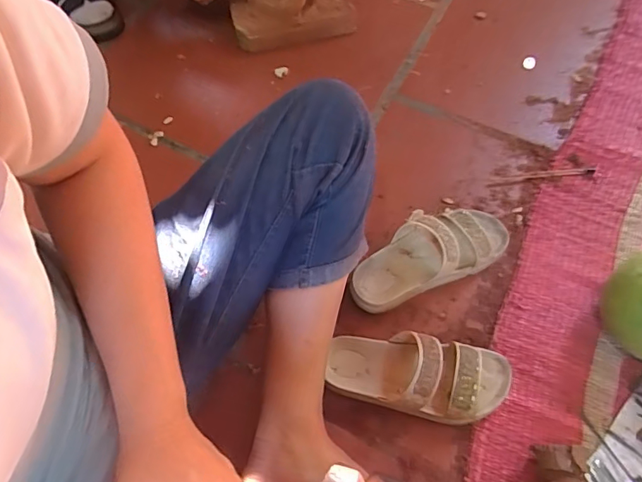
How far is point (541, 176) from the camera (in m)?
0.73
